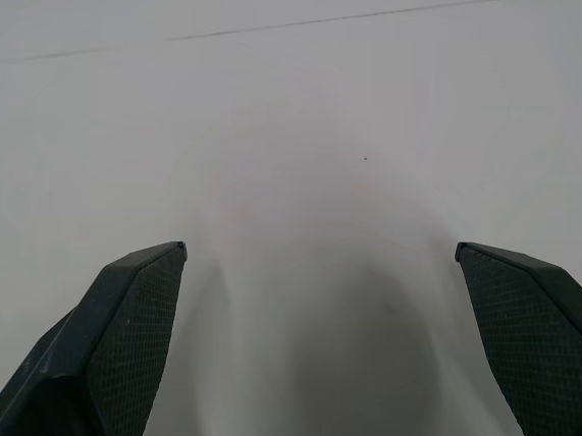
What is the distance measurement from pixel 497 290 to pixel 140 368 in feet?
0.24

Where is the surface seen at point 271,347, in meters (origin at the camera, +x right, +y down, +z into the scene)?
(-0.005, 0.034, 0.104)

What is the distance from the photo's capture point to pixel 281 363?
0.332 feet

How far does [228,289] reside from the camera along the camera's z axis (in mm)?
115

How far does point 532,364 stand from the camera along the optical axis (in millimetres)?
70

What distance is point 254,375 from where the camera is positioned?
0.10m

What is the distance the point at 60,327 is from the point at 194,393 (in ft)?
0.14

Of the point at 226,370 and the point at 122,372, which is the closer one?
the point at 122,372

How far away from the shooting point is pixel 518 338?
0.243 ft

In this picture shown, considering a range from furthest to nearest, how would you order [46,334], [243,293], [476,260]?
1. [243,293]
2. [476,260]
3. [46,334]

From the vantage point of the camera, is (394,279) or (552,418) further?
(394,279)

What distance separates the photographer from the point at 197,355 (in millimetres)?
103

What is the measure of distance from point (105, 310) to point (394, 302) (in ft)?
0.24

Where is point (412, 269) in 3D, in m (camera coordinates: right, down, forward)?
(0.035, 0.015, 0.115)

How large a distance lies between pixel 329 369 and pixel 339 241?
3.8 cm

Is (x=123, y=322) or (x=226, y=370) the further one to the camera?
(x=226, y=370)

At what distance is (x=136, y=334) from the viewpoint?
0.07 metres

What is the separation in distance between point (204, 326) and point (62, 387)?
0.05 metres

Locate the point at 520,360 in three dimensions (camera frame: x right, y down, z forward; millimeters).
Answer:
(42, 26, 73)

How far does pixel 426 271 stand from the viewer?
11.4 centimetres

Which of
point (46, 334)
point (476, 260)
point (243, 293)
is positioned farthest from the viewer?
point (243, 293)

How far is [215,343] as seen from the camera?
105 millimetres
